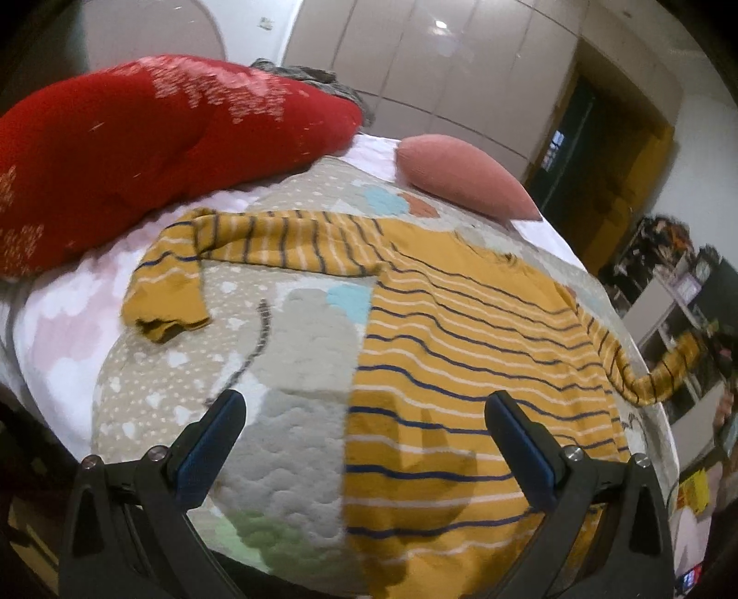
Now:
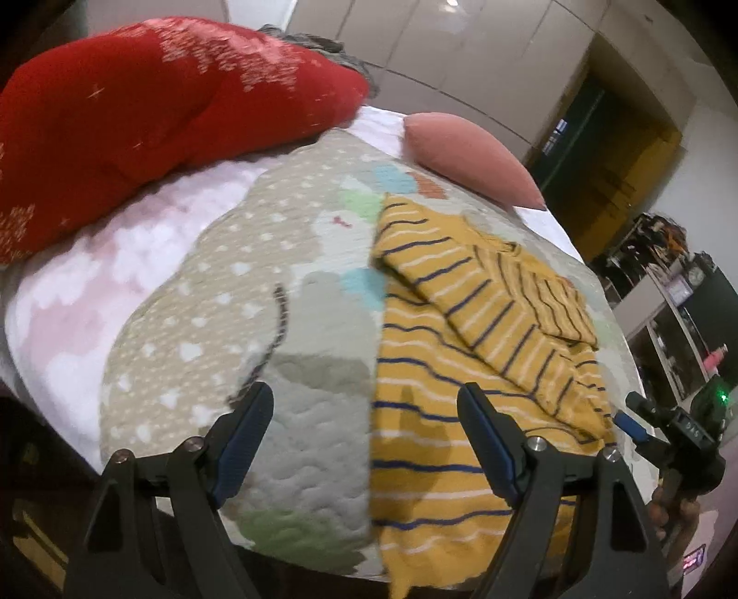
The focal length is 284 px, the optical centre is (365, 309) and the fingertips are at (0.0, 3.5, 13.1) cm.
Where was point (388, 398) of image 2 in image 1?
[363, 403]
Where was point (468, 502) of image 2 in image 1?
[451, 512]
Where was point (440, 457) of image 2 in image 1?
[417, 463]
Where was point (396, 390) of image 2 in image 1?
[372, 396]
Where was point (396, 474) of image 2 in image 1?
[369, 480]
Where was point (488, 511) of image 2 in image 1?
[474, 522]
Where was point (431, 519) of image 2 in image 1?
[408, 529]
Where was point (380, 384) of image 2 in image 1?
[356, 391]
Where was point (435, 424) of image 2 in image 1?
[413, 430]
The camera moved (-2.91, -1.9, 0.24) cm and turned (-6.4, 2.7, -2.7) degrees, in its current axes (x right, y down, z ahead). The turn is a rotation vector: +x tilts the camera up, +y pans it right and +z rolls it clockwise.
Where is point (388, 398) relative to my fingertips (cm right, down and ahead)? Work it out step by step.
Match in image 1: (363, 403)
Lens distortion: small
Corrected for the turn = (363, 403) rotated by (6.4, -2.7, 2.7) degrees = (346, 369)
Disparity in x = 346 - 388 = -42 px
Pixels from centre = 346 - 365 = -19 px
Depth = (focal length * move right - pixels from centre * move ahead) / disparity = (284 * (-2.91) - (-19) * 0.24) / (-42) = (-826.44 - (-4.56)) / (-42) = -821.88 / (-42) = 19.6 cm
Right of the camera: about 1.6 cm
Down from the camera: about 6.4 cm
Offset = (right, down, depth) - fingertips = (1.6, 6.4, 19.6) - (0.0, 3.5, 13.1) = (1.6, 2.9, 6.5) cm
If I closed now, would that point be between the fingertips? no
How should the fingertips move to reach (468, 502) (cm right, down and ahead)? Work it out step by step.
Match in image 1: (451, 512)
Lens distortion: too large to triangulate
Estimated depth: about 15.5 cm
Right of the camera: about 7.2 cm
Down from the camera: about 13.6 cm
Offset = (right, down, depth) - fingertips = (7.2, 13.6, 15.5) - (0.0, 3.5, 13.1) = (7.2, 10.1, 2.4) cm
If I closed now, would that point be between the fingertips? no
